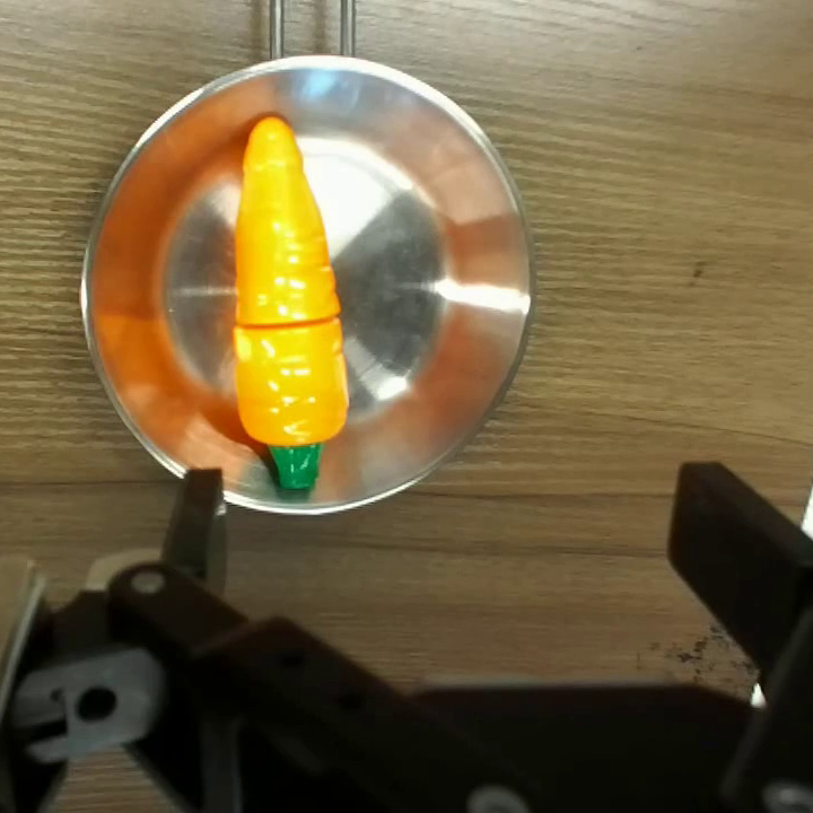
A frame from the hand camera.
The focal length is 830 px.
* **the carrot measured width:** 1.2 in
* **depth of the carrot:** 9.5 in
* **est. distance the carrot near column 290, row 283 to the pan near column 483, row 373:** 3.1 in
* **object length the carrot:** 4.6 in
